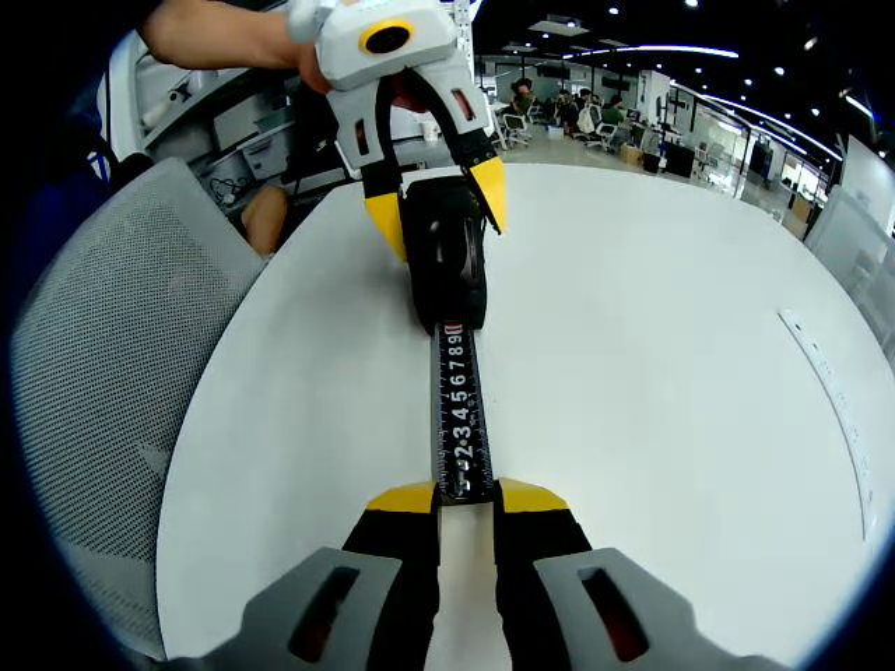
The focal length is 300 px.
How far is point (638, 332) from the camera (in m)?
0.177
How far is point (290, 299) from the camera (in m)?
0.235
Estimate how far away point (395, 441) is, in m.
0.142
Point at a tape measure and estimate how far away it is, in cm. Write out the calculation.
Pixel: (462, 432)
Endpoints: (435, 415), (483, 409)
Apparent size = √((483 − 435)² + (415 − 409)²) = 48 px
True size ≈ 2.2 cm
Distance from the camera = focal length × true size / apparent size = 300 × 2.2 / 48 = 13.8 cm
